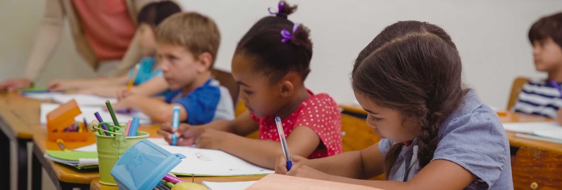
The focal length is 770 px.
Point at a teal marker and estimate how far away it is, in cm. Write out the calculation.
Pixel: (175, 123)
Edge pixels: (174, 145), (176, 105)
Span in the image = sqrt((176 - 174)**2 + (145 - 105)**2) = 40 px
Real span ~ 9.3 cm
Depth = focal length * real span / span in the image = 770 * 9.3 / 40 = 179.0 cm
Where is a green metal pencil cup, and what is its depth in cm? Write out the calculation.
Pixel: (113, 149)
Edge pixels: (99, 183), (123, 124)
Span in the image = sqrt((123 - 99)**2 + (183 - 124)**2) = 64 px
Real span ~ 11.4 cm
Depth = focal length * real span / span in the image = 770 * 11.4 / 64 = 137.2 cm
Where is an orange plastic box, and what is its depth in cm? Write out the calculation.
Pixel: (64, 122)
Edge pixels: (56, 109), (77, 141)
Span in the image = sqrt((77 - 56)**2 + (141 - 109)**2) = 38 px
Real span ~ 8.9 cm
Depth = focal length * real span / span in the image = 770 * 8.9 / 38 = 180.3 cm
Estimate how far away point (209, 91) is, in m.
2.285
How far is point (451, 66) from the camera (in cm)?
127.5
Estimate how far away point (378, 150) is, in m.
1.522
